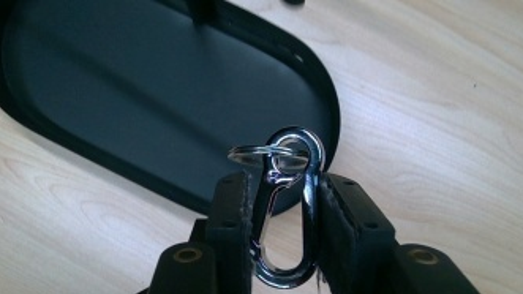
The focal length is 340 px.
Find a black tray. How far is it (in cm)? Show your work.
Pixel: (152, 82)
Endpoints: (0, 106), (337, 106)
Span in pixels = 337 − 0 = 337 px
Real span ≈ 27.2 cm
Depth = focal length × real span ÷ span in pixels = 340 × 27.2 ÷ 337 = 27.4 cm
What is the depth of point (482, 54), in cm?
28.9
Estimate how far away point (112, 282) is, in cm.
28.8
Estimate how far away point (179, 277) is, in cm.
6.5
